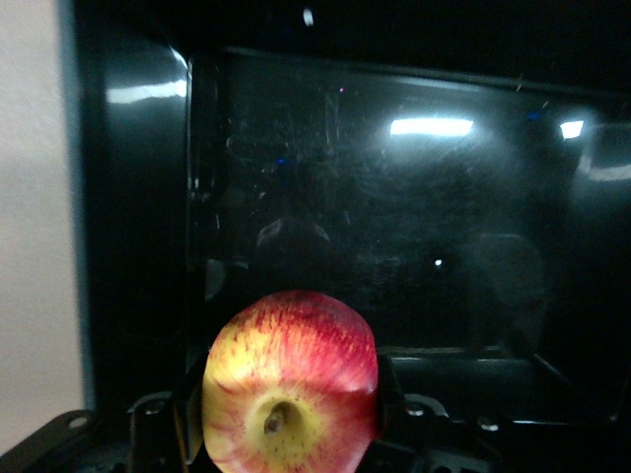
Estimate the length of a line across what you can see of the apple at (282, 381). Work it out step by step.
True size ≈ 6.0 cm
Opposite edges: (203, 381), (377, 381)
Apparent size = 377 − 203 = 174 px
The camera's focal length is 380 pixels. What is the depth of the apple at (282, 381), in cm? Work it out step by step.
Distance from the camera = focal length × true size ÷ apparent size = 380 × 6.0 ÷ 174 = 13.1 cm
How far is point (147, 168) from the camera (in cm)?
16.3
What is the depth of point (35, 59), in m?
0.20
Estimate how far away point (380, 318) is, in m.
0.24
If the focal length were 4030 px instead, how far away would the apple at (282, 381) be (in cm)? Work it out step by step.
Distance from the camera = focal length × true size ÷ apparent size = 4030 × 6.0 ÷ 174 = 139.0 cm
